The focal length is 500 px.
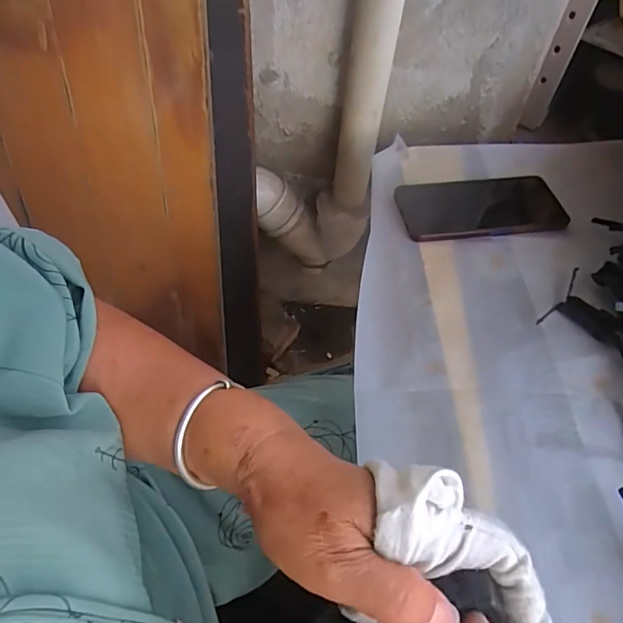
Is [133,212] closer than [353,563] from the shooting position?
No

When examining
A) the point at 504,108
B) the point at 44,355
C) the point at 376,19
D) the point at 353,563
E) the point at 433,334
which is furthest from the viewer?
the point at 504,108

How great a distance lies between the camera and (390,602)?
0.617 ft

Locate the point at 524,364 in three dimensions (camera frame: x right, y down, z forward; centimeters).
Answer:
(16.9, 4.2, 39.6)

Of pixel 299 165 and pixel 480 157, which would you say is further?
pixel 299 165

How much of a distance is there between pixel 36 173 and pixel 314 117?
36.2 cm

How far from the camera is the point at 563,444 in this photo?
0.355m

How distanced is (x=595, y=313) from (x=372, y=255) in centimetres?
19.7

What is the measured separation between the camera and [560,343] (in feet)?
1.352

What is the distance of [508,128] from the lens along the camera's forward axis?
0.660m

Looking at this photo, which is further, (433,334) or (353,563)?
(433,334)

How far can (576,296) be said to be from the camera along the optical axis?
1.433 ft

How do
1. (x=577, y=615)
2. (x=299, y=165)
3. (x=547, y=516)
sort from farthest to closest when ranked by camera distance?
(x=299, y=165)
(x=547, y=516)
(x=577, y=615)

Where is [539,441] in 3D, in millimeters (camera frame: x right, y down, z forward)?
(162, 93, 355)

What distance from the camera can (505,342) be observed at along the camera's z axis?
0.410 m

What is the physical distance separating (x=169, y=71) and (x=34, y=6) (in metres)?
0.143

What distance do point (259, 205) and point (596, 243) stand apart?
0.420 meters

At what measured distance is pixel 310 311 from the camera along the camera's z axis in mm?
1008

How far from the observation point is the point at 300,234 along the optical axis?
75.2cm

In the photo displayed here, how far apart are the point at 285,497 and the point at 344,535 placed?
0.100 feet

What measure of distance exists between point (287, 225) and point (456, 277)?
0.337m

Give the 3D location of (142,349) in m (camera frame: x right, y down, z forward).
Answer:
(-0.100, 0.022, 0.294)

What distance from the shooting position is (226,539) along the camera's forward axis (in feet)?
1.330
